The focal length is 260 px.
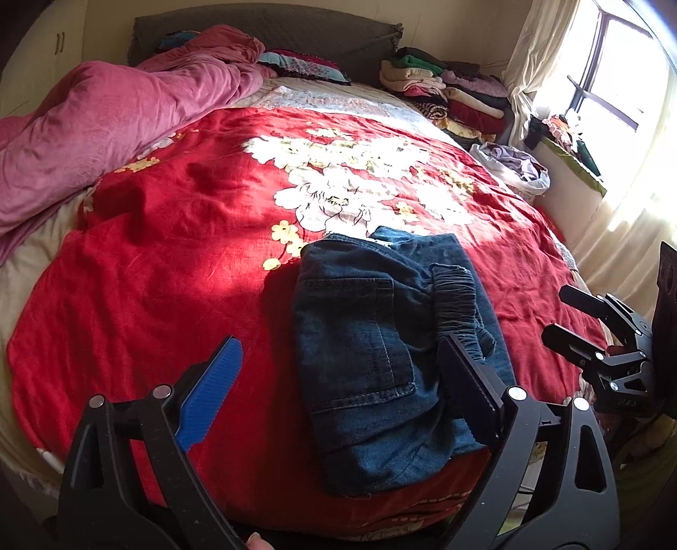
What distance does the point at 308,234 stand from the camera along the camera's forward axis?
26.9 cm

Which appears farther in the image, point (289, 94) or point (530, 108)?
point (530, 108)

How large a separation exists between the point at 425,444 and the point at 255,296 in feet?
0.551

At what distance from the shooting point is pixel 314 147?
424 millimetres

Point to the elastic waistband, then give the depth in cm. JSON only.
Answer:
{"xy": [457, 292], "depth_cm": 17.7}

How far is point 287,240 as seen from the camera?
256 mm

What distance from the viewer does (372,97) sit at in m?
1.150

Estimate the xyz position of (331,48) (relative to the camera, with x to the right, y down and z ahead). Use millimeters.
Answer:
(-45, -1624, 1402)

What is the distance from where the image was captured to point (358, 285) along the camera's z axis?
0.609 ft

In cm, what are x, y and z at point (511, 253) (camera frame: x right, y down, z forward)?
(27.3, -2.6, 34.4)

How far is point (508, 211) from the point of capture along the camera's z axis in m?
0.416

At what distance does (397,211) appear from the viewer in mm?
340

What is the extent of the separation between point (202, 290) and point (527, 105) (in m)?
2.253

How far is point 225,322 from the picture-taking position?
18.4 cm

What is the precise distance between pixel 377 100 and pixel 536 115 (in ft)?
4.511

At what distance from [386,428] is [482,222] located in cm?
39.0

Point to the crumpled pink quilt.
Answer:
[106, 136]

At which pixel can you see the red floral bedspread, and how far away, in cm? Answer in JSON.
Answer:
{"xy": [169, 275], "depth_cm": 19.6}

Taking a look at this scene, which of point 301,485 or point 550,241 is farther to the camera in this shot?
point 550,241

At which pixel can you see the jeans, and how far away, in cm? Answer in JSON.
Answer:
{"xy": [372, 339], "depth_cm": 16.1}

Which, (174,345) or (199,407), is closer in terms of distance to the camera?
(199,407)
